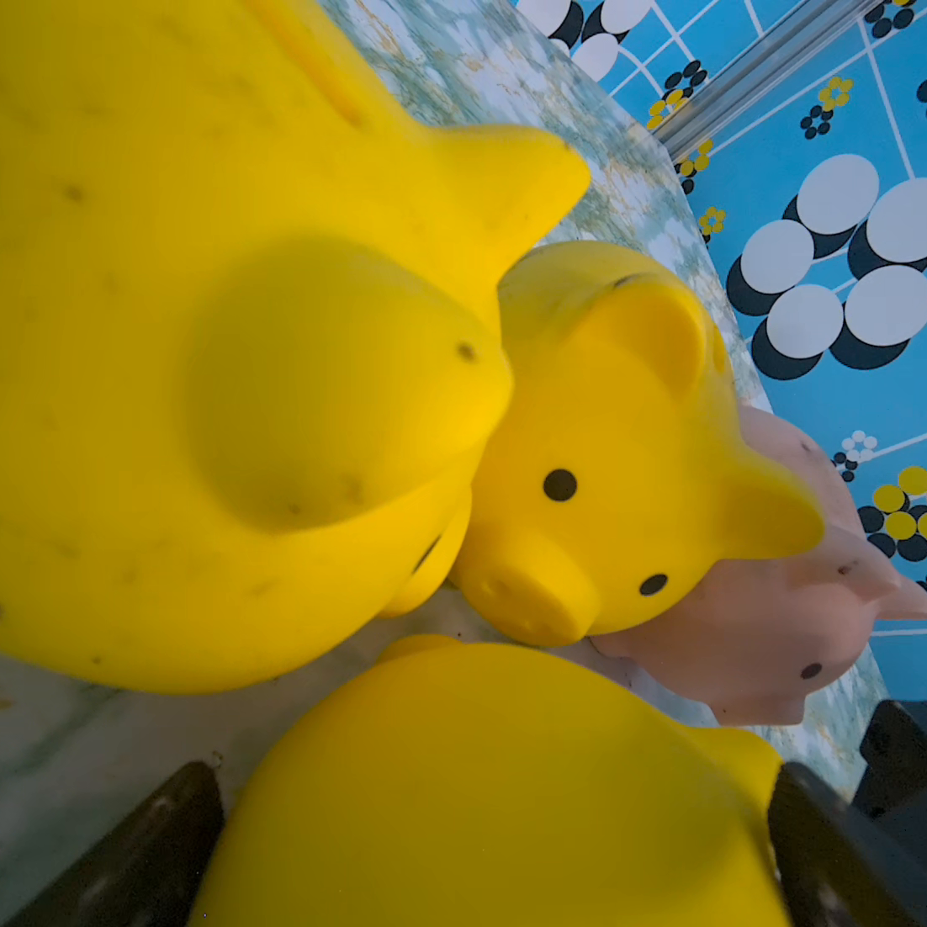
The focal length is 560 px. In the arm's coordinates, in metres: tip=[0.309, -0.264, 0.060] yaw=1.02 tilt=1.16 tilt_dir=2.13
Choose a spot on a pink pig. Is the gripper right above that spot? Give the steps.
Pink pig: at (766, 633)
Going straight down, the gripper lands at: (481, 795)
Offset right in the image: about 0.126 m
Offset up in the image: about 0.046 m
Image right, in the arm's axes = (cos(yaw), sin(yaw)) = (cos(1.02), sin(1.02)) = (0.523, 0.852)
Image up, in the arm's axes = (-sin(yaw), cos(yaw)) = (-0.852, 0.523)
Move = offset right * image right + offset up * image up = 0.126 * (0.523, 0.852) + 0.046 * (-0.852, 0.523) = (0.027, 0.131) m
Target = tip + move = (0.309, -0.264) + (0.027, 0.131) = (0.336, -0.133) m
Length of the move = sqrt(0.027^2 + 0.131^2) = 0.134 m
Lined up (within 0.02 m)? 0.134 >= 0.02, so no
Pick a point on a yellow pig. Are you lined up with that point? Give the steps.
Yellow pig: at (76, 359)
Going straight down, the gripper lands at: (481, 795)
Offset right in the image: about -0.074 m
Offset up in the image: about 0.033 m
Image right, in the arm's axes = (cos(yaw), sin(yaw)) = (cos(1.02), sin(1.02)) = (0.523, 0.852)
Image up, in the arm's axes = (-sin(yaw), cos(yaw)) = (-0.852, 0.523)
Move = offset right * image right + offset up * image up = -0.074 * (0.523, 0.852) + 0.033 * (-0.852, 0.523) = (-0.067, -0.046) m
Target = tip + move = (0.309, -0.264) + (-0.067, -0.046) = (0.242, -0.310) m
Length of the move = sqrt((-0.067)^2 + (-0.046)^2) = 0.081 m
Lined up (within 0.02 m)? 0.081 >= 0.02, so no
